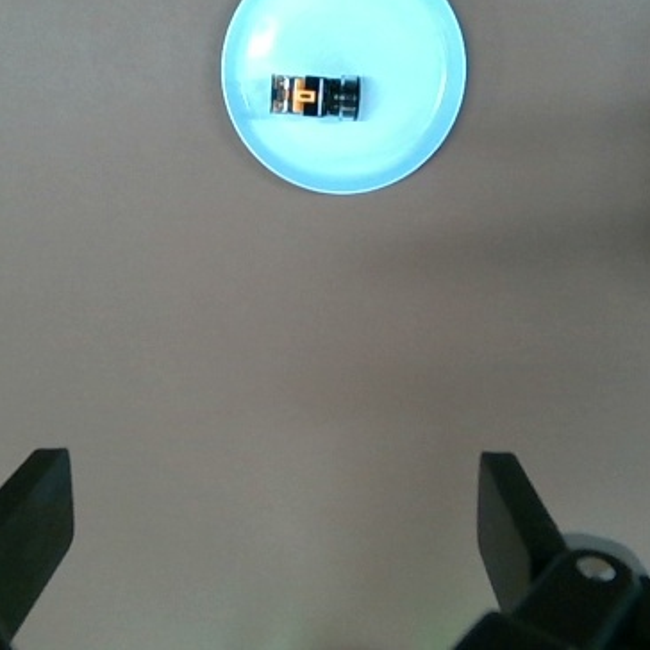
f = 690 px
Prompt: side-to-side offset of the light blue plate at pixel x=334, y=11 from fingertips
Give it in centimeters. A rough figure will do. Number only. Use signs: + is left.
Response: -2

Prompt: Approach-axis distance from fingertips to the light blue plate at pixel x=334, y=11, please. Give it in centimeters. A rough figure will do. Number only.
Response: 38

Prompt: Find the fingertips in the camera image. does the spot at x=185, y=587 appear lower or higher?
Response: lower

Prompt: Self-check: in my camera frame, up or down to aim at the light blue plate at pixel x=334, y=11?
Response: up

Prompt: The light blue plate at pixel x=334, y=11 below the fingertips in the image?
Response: no

